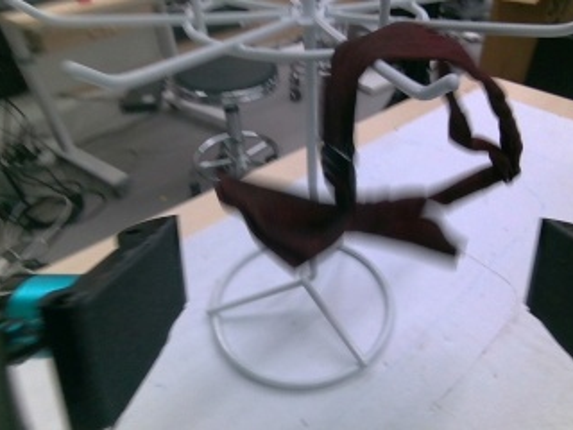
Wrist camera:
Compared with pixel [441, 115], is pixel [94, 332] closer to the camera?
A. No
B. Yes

B

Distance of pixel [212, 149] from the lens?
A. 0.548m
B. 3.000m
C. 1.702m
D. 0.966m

C

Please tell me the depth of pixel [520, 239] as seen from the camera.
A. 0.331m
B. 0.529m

A

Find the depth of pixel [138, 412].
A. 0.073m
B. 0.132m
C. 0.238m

C

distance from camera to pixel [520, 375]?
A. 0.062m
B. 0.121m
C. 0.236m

C

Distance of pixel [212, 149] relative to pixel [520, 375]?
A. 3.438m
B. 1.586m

B

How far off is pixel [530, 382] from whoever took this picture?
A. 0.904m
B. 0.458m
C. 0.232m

C

